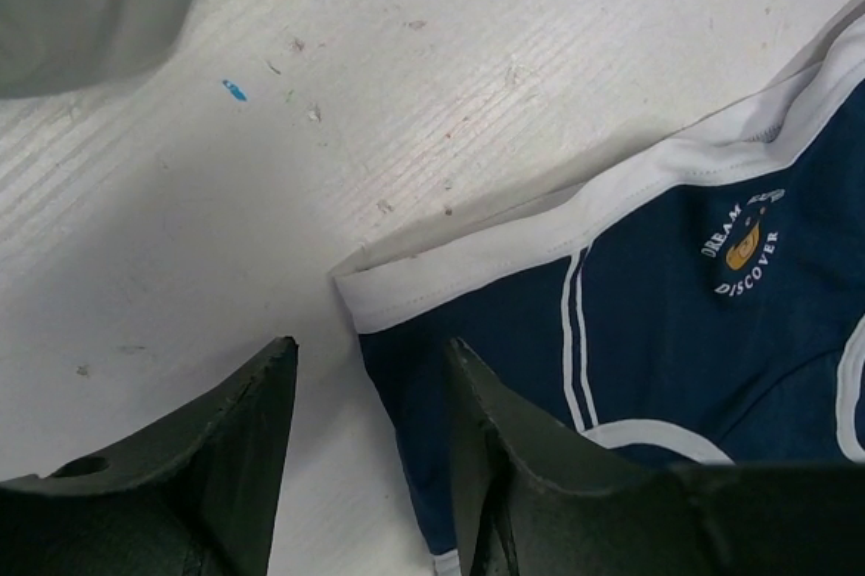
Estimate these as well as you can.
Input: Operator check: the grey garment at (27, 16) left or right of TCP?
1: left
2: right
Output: 1
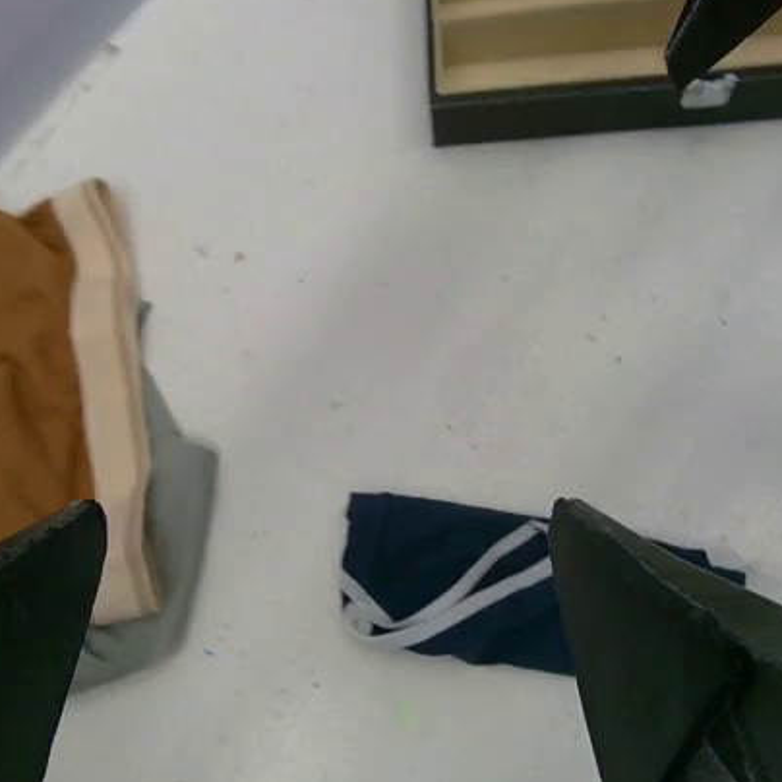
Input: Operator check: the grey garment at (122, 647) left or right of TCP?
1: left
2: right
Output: 1
